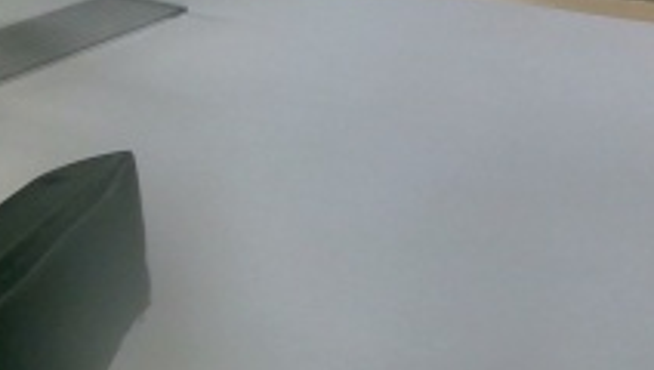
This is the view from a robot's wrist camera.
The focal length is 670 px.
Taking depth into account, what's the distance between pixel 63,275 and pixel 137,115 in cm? Roughly 30.7 cm in a straight line.
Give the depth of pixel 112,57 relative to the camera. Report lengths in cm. The depth is 44.5 cm.
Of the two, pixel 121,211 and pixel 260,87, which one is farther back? Pixel 260,87.
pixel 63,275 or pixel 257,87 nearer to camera Pixel 63,275, it seems.
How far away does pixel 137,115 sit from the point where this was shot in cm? I'd say 36.9 cm.
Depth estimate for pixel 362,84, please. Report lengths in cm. 37.4 cm.
